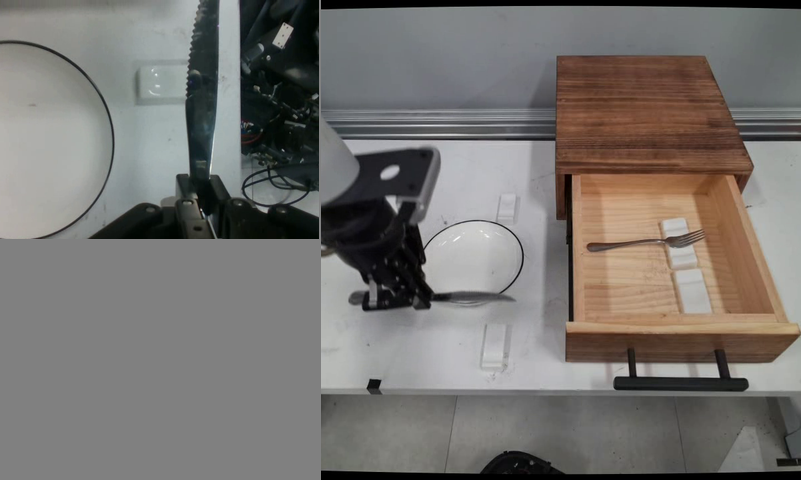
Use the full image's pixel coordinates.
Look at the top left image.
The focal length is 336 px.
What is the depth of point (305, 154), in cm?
70.4
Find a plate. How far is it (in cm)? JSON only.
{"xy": [26, 139], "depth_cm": 31.9}
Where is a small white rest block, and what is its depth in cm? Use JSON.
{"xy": [159, 83], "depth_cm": 31.2}
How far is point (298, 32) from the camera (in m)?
0.598
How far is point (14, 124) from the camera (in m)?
0.318
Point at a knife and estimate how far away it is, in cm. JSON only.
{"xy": [203, 95], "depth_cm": 17.0}
